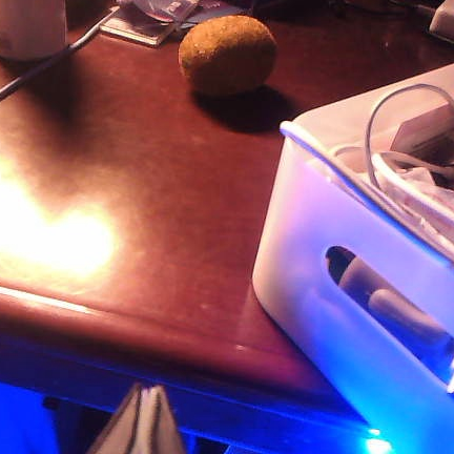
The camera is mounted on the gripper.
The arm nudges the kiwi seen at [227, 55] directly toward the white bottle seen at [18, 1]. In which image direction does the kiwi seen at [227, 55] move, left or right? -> Left.
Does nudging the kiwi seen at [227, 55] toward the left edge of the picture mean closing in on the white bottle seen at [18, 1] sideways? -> Yes.
